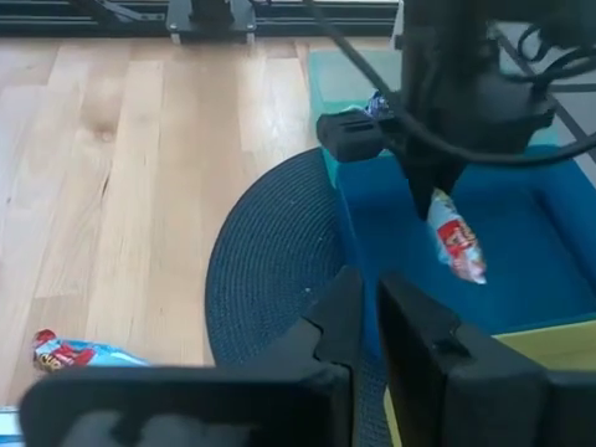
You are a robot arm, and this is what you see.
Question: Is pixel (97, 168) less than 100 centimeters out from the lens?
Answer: Yep

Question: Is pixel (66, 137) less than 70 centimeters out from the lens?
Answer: Yep

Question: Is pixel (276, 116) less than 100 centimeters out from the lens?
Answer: Yep

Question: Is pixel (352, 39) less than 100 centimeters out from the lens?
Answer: Yep

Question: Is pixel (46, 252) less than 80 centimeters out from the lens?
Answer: Yep

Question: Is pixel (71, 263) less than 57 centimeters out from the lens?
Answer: Yep

